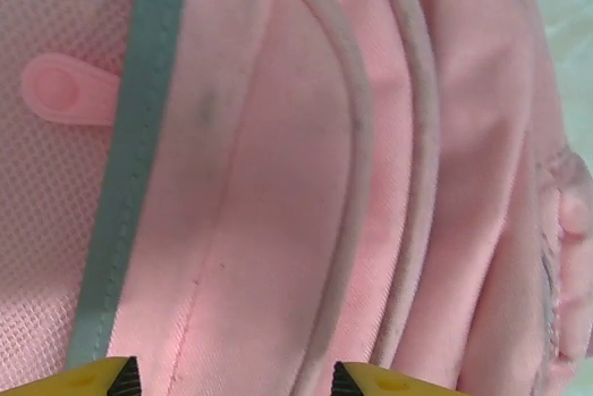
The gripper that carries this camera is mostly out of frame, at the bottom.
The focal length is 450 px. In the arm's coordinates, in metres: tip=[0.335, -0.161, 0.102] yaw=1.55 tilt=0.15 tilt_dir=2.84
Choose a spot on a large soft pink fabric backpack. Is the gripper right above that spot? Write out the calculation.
Large soft pink fabric backpack: at (284, 255)
Where the gripper would land: (234, 345)
Gap right in the image ≈ 0.013 m
Gap up in the image ≈ 0.020 m
Image right, in the arm's axes = (cos(yaw), sin(yaw)) = (cos(1.55), sin(1.55)) = (0.021, 1.000)
Image up, in the arm's axes = (-sin(yaw), cos(yaw)) = (-1.000, 0.021)
Move = gap right × image right + gap up × image up = 0.013 × (0.021, 1.000) + 0.020 × (-1.000, 0.021) = (-0.020, 0.013) m
New position = tip + move = (0.335, -0.161) + (-0.020, 0.013) = (0.315, -0.148) m
Length of the move = √((-0.020)² + 0.013²) = 0.024 m
Lined up (within 0.02 m)? 0.024 ≥ 0.02, so no
